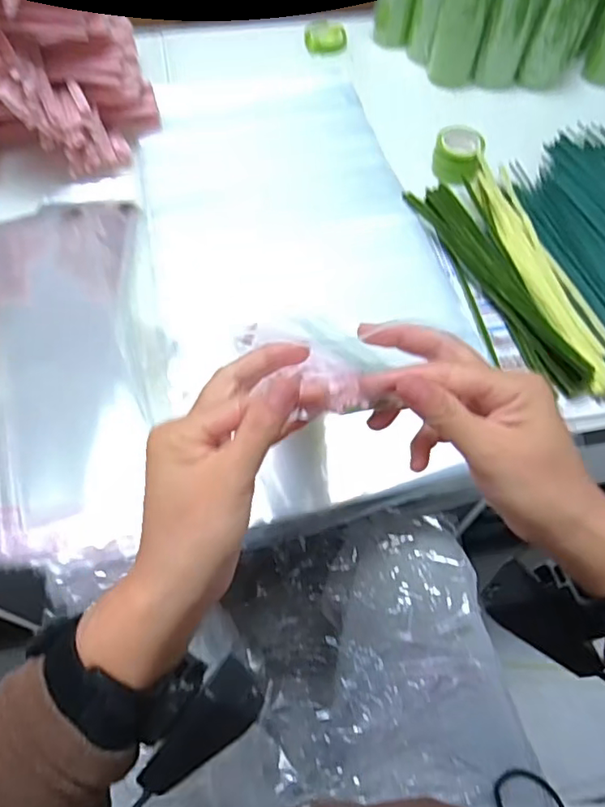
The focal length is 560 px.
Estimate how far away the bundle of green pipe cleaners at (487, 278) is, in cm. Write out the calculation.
Opposite edges: (427, 189), (581, 393)
True span ≈ 27.6 cm
Span in the image = √((581 - 427)² + (393 - 189)²) = 256 px
Depth = focal length × true span / span in the image = 560 × 27.6 / 256 = 60.4 cm
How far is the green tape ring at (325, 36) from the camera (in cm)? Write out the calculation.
Opposite edges: (304, 38), (347, 38)
True span ≈ 6.6 cm
Span in the image = 347 - 304 = 43 px
Depth = focal length × true span / span in the image = 560 × 6.6 / 43 = 86.0 cm
